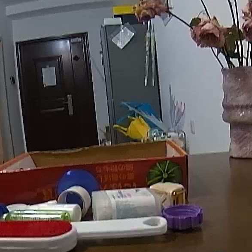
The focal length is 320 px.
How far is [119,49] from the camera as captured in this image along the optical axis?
3.364m

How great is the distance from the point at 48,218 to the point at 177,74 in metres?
2.272

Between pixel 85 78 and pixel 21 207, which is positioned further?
pixel 85 78

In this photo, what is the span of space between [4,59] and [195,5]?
341.6 cm

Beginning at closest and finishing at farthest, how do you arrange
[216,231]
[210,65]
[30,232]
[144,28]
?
1. [30,232]
2. [216,231]
3. [210,65]
4. [144,28]

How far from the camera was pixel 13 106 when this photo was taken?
473.8 cm

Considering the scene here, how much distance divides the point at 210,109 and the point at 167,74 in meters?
1.213

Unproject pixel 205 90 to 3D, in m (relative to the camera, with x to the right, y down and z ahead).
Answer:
(0.467, -0.215, 1.836)

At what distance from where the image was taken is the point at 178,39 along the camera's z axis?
92.55 inches

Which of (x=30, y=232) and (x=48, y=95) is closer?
(x=30, y=232)

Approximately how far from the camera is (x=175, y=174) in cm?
49.8

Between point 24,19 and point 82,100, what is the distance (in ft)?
5.633

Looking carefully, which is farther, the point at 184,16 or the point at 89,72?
the point at 89,72

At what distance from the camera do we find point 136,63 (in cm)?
337.9

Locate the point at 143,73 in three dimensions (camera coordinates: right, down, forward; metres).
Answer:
(0.185, -0.567, 3.389)

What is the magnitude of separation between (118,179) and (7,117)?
4264 millimetres

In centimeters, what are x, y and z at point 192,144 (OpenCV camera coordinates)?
(47.1, 12.3, 222.9)

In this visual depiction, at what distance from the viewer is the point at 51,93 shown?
5.064m

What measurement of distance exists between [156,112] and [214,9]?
1968 millimetres

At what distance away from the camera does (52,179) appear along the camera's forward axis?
0.498 m

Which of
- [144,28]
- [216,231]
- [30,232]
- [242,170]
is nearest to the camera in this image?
[30,232]

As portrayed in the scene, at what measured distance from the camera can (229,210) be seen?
0.431m

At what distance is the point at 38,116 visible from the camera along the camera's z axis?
506.4cm
